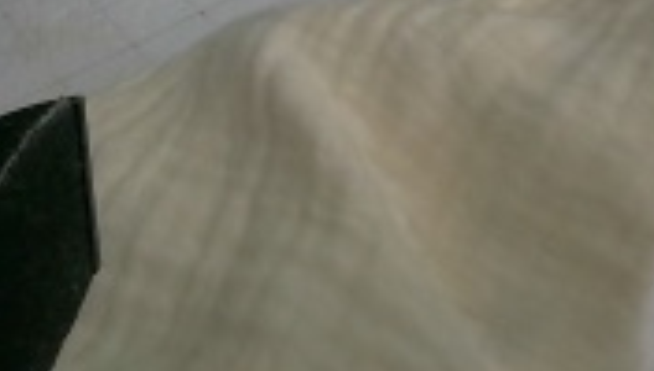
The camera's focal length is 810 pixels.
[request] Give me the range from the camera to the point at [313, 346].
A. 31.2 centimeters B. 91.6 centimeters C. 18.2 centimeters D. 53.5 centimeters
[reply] C. 18.2 centimeters
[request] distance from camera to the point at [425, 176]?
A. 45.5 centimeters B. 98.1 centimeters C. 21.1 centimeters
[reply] C. 21.1 centimeters
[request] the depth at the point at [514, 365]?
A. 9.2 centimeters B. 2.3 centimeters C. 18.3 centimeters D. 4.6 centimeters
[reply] C. 18.3 centimeters
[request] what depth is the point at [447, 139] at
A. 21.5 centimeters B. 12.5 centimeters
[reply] A. 21.5 centimeters
